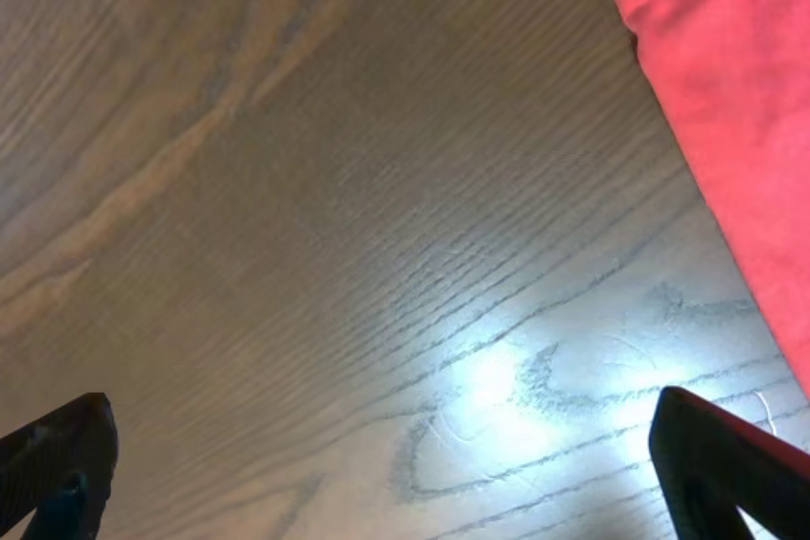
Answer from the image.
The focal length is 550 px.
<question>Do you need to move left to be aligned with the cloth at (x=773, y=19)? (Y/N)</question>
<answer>N.</answer>
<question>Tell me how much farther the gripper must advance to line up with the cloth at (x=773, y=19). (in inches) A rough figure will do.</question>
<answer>6</answer>
